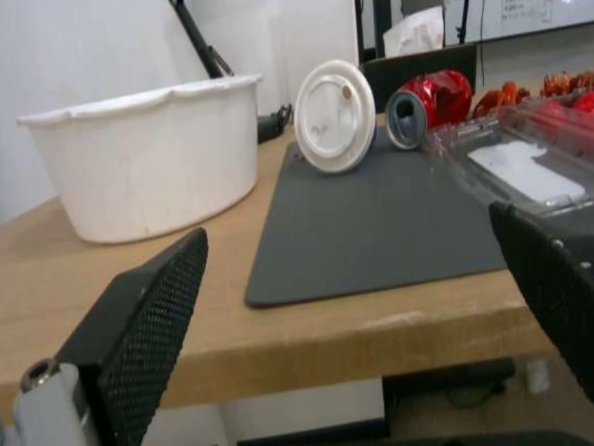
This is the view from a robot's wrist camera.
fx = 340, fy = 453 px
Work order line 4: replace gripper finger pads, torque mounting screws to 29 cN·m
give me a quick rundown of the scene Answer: A gripper's two black textured fingers frame a wooden table with a dark grey mat on it. There's a white tub on the left, a lidded cup and a crushed can toward the back of the mat, and a clear plastic container on the right.
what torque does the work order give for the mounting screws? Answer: The work order calls for 29 cN·m.
How about the object at pixel (334,117), does it exceed 9 in across? Write 1 for yes and 0 for no. Answer: 0
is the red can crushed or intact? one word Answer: Crushed
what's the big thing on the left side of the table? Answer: It's a large white plastic tub.
Which is further into the scene, the bowl at pixel (150,152) or the object at pixel (334,117)? Answer: the object at pixel (334,117)
